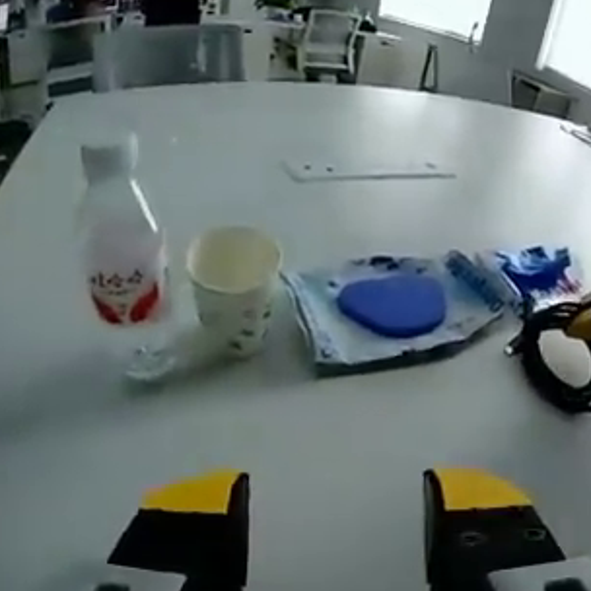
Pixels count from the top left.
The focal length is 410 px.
### A tool is carried from the blue disc straight over to the paper cup. Does it head left or right in the picture?
A) left B) right
A)

### Relative to the blue disc, is the camera's pointing error a rightward one?
A) yes B) no
B)

